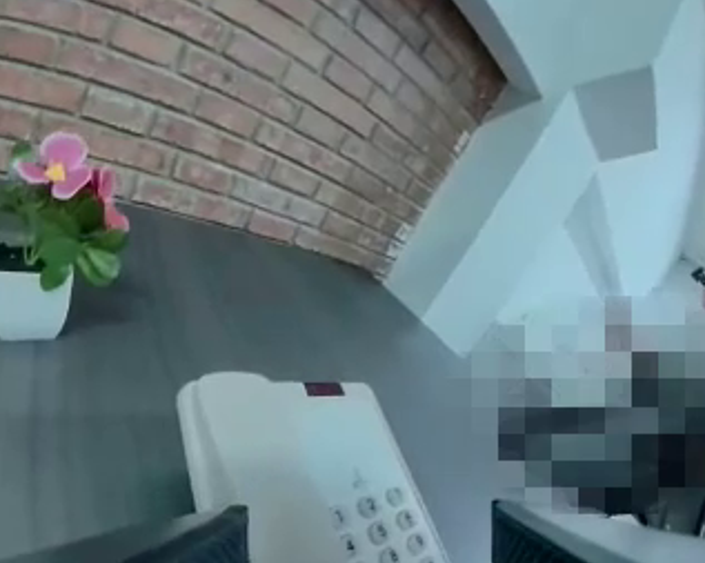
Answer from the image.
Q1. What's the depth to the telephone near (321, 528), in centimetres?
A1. 14.8 centimetres.

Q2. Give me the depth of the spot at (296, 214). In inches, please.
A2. 30.2 inches.

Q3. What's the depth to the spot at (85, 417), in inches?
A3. 7.5 inches.

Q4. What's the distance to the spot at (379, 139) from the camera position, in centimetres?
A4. 77.6 centimetres.

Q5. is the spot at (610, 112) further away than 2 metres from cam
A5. No.

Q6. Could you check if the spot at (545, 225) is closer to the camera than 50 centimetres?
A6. No.

